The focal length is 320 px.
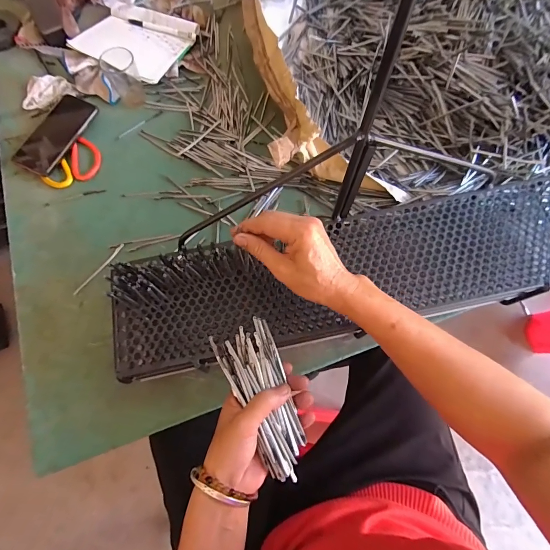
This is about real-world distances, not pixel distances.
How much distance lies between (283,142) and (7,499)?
1.24 m

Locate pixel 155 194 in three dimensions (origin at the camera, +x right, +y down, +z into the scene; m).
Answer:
(-0.204, -0.138, 0.537)

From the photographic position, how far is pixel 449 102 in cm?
52.3

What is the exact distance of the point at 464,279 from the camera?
0.41 meters

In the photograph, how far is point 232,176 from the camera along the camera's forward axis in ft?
1.80

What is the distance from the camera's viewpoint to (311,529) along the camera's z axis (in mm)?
370

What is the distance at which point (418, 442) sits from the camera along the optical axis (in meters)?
0.48

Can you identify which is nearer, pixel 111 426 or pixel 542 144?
pixel 111 426

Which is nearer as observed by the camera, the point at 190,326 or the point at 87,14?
the point at 190,326

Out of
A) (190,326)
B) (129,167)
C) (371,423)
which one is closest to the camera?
(190,326)

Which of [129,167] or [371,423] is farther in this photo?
[129,167]

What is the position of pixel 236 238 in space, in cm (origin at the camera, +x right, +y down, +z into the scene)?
(-3.9, -3.7, 32.3)

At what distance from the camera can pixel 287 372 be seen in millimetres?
355

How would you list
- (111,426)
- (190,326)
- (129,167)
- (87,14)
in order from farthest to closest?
(87,14) → (129,167) → (111,426) → (190,326)

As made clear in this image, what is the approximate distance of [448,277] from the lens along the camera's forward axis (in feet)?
1.33

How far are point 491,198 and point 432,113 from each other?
0.21 m

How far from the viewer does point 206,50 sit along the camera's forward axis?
63.2 centimetres

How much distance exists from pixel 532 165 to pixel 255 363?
53.5 cm

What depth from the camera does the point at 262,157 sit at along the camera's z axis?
1.849ft

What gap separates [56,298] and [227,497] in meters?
0.39

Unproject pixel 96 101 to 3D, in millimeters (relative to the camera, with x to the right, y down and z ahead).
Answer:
(-342, -333, 593)

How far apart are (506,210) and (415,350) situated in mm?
273

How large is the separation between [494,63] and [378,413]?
577mm
